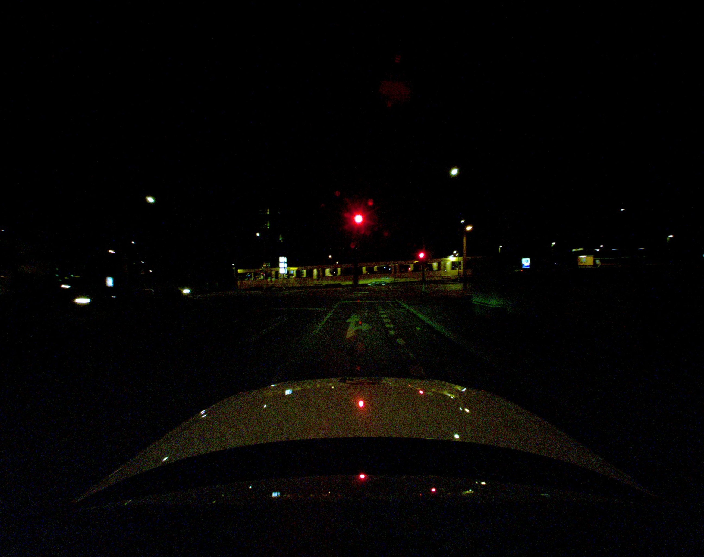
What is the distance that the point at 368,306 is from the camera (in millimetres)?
12732

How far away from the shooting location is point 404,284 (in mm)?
34782

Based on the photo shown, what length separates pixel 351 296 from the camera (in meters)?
20.1

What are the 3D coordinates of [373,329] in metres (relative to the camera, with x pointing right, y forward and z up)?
(0.46, 7.37, -1.45)

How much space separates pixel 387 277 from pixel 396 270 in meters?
1.49

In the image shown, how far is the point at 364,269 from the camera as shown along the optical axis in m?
38.0

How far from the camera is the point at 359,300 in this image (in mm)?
16261

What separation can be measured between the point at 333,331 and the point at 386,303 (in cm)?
748

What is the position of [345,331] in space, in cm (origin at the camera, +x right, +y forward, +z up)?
(-32, 715, -145)

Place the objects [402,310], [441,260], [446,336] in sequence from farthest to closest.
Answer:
[441,260] → [402,310] → [446,336]

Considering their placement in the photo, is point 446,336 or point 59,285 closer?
point 446,336

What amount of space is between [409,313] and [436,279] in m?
28.2

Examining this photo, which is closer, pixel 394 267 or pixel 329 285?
pixel 394 267

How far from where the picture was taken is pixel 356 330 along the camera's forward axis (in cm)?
720

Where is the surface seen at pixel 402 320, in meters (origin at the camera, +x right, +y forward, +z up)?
(1.52, 8.78, -1.44)

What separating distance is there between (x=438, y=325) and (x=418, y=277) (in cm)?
3089

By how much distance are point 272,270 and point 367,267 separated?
14.4 metres

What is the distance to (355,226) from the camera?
2028cm

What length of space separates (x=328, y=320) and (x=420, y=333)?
3447 millimetres

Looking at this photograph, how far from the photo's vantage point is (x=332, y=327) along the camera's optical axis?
7818mm

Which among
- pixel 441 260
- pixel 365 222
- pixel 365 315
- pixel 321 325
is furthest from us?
pixel 441 260

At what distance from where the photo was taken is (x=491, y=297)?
7.93 meters
